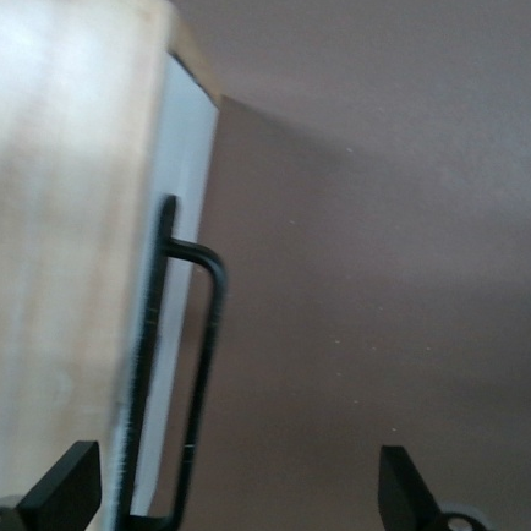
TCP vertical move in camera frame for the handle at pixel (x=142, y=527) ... down
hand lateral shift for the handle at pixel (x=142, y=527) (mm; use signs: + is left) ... 52
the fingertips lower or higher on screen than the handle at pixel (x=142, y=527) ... higher
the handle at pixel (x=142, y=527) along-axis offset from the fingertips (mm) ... 60
